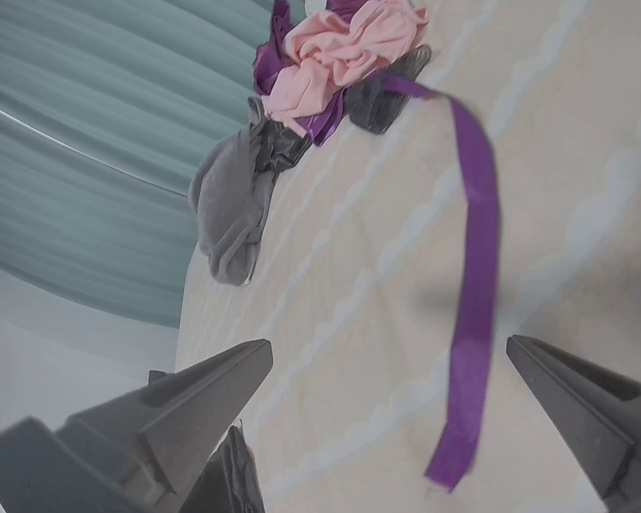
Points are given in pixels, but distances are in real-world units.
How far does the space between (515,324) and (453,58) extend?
182 mm

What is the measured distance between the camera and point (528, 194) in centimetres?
8.7

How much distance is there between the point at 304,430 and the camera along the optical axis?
7.75 inches

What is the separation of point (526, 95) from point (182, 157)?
1756mm

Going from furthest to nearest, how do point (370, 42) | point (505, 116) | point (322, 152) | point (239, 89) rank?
1. point (239, 89)
2. point (322, 152)
3. point (370, 42)
4. point (505, 116)

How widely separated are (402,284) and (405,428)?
0.079 m

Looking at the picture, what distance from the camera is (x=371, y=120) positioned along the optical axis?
0.658ft

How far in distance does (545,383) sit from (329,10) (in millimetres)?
349

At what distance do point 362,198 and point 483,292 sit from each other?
12.3 centimetres

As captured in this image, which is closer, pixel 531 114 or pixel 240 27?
pixel 531 114

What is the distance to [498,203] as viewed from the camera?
0.100m

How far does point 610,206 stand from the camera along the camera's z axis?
0.057 meters

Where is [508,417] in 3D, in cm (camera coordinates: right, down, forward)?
(6.9, 6.8, 7.9)

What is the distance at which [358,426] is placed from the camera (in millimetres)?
149

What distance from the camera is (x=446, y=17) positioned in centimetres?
15.1

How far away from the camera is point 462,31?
0.438 feet

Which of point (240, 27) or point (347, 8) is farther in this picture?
point (240, 27)

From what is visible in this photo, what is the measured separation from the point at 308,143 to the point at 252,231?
0.158 meters

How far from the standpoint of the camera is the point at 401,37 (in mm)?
177

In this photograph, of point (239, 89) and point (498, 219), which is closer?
point (498, 219)

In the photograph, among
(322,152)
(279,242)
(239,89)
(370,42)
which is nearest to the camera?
(370,42)

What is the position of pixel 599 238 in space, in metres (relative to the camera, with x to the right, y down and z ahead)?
(0.100, -0.002, 0.060)

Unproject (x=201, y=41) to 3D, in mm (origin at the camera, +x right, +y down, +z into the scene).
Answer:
(-677, -1034, 1030)
